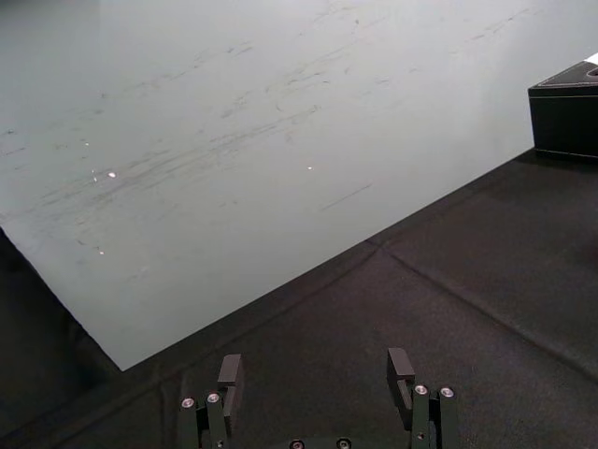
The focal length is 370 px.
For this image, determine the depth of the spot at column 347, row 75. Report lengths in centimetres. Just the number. 69
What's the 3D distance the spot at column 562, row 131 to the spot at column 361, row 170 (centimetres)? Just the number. 34
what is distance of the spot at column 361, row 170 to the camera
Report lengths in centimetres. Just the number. 75
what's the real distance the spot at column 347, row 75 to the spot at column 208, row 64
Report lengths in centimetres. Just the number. 25
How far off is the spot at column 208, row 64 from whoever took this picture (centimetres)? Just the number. 62
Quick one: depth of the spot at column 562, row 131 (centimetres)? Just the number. 54
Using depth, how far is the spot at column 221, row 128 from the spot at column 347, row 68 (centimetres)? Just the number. 26
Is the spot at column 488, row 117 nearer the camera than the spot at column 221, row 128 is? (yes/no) No.
